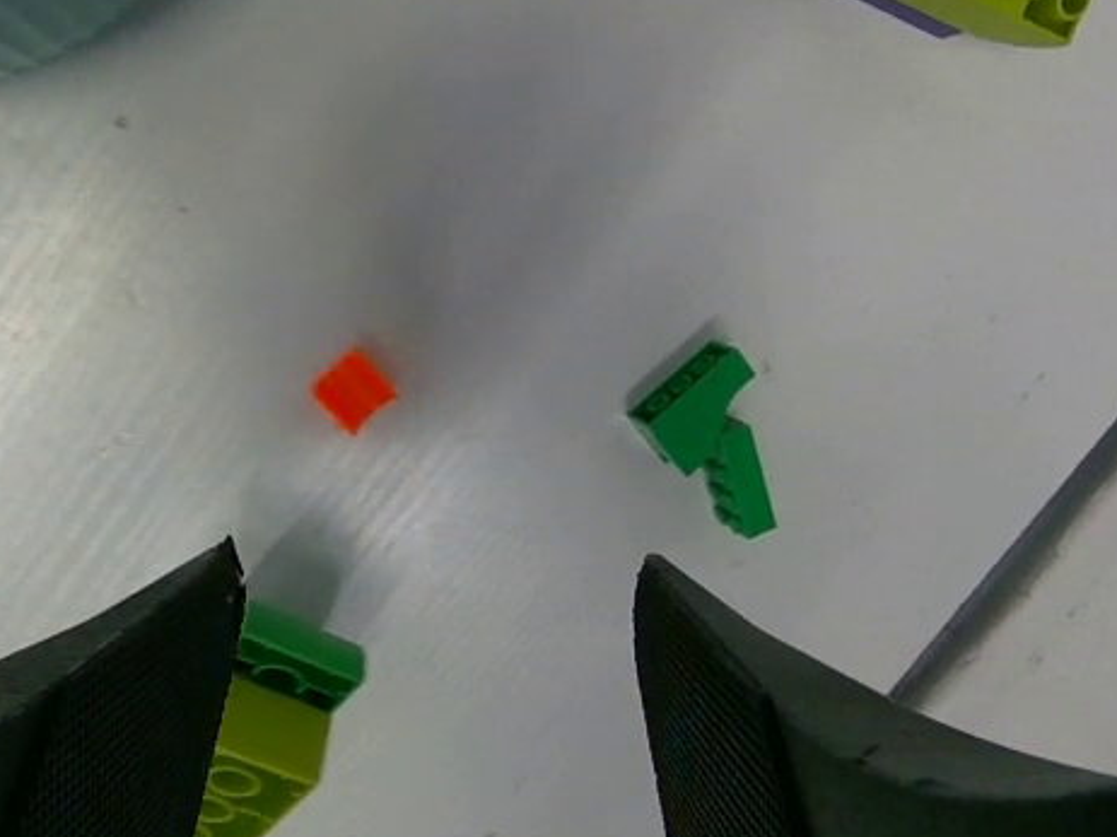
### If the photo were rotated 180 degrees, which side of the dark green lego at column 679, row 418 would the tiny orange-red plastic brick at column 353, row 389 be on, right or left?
right

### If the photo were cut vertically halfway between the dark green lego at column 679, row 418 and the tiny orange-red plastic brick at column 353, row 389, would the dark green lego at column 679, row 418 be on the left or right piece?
right

